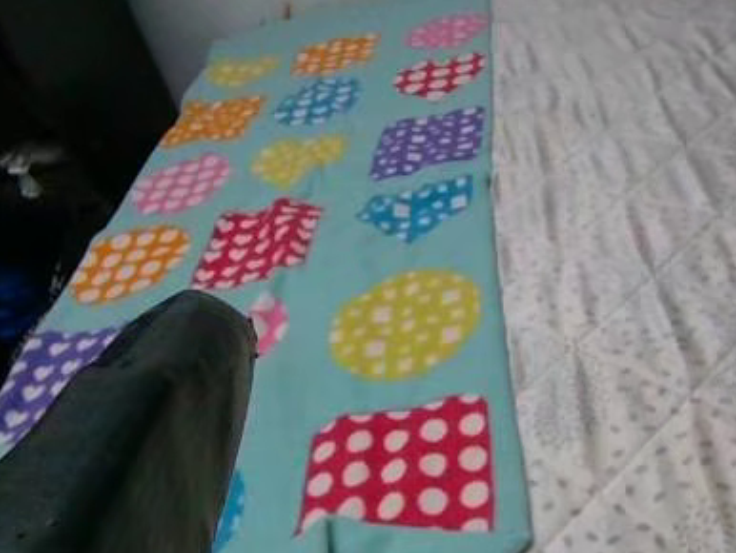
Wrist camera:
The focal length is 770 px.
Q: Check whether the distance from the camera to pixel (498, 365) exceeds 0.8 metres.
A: Nope
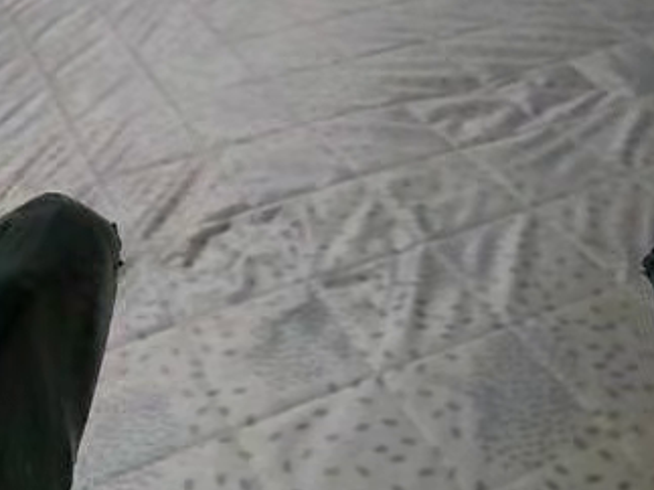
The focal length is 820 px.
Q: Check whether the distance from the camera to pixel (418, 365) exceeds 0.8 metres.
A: Nope
